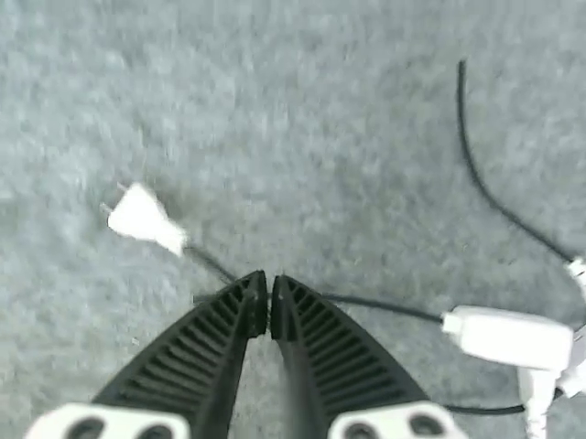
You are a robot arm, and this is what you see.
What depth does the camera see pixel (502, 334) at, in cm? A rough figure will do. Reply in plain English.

From where the picture was taken, pixel (502, 334) is about 19 centimetres away.

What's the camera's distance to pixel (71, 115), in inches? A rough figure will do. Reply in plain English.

The camera sees pixel (71, 115) at a depth of 8 inches.

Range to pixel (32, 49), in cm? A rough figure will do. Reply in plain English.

Looking through the camera, pixel (32, 49) is about 21 centimetres away.

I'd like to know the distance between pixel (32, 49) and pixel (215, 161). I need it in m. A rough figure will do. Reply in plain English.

Measured in 3D, the distance from pixel (32, 49) to pixel (215, 161) is 0.11 metres.

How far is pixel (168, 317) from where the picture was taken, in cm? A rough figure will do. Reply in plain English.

The range from the camera to pixel (168, 317) is 21 centimetres.

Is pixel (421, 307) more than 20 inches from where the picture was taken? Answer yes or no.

no

